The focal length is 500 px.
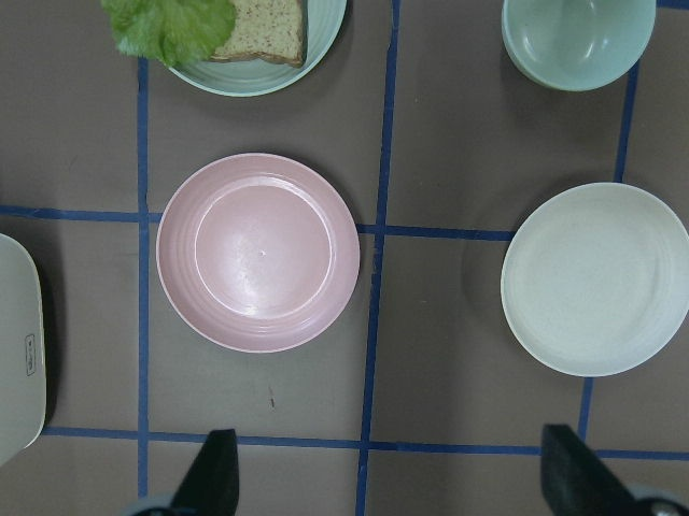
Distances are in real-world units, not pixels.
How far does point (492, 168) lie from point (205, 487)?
1.508 feet

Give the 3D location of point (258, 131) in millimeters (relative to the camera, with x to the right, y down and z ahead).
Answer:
(-89, -130, 503)

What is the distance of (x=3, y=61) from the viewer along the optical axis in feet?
1.59

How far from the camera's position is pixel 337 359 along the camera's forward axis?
541 mm

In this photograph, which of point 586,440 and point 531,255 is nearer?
point 531,255

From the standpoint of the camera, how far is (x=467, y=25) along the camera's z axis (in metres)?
0.49

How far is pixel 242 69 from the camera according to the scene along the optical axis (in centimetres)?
48.5

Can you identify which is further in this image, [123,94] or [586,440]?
[586,440]

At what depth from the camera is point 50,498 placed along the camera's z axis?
556 millimetres

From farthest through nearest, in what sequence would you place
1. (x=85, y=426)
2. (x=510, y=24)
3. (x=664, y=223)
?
(x=85, y=426) > (x=664, y=223) > (x=510, y=24)

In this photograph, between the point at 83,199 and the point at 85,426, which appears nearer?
the point at 83,199

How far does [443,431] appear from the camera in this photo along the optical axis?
1.820ft

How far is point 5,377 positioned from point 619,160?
63.0 centimetres

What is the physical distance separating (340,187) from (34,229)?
31.7 cm

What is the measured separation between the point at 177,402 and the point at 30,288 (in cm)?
18.7

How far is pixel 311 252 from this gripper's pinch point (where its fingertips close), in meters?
0.37

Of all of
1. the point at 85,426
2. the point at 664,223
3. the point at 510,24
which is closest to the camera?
the point at 510,24

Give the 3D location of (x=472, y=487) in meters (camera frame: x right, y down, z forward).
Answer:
(0.141, 0.258, 0.565)

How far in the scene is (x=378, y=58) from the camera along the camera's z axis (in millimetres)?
494

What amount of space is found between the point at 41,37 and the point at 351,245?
36.5cm

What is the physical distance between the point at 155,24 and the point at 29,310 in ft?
0.98

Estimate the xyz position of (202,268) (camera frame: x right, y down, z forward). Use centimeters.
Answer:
(-15.0, 0.9, 52.0)

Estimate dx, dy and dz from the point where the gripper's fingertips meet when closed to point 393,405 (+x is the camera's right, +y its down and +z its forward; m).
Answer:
(0.038, 0.103, 0.389)

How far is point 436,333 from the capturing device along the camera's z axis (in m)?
0.54

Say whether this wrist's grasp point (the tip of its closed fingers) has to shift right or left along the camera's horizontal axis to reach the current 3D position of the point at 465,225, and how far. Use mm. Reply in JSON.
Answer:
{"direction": "right", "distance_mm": 111}

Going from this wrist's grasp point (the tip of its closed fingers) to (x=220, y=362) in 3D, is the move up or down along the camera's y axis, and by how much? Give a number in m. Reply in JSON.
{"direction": "down", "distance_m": 0.054}

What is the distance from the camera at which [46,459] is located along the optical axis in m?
0.55
